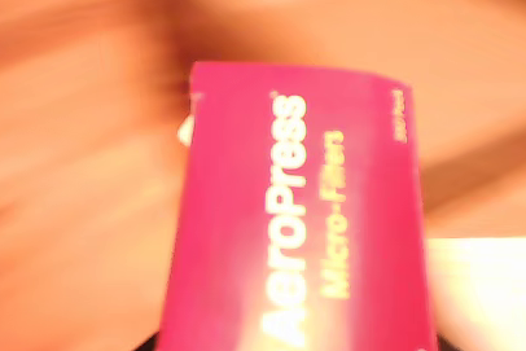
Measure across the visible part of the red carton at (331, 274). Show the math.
True size ≈ 3.4 cm
Endpoints: (170, 274), (425, 274)
Size in pixels = 425 − 170 = 255 px
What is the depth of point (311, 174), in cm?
8.4
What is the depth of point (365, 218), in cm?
8.1
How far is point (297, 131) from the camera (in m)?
0.088
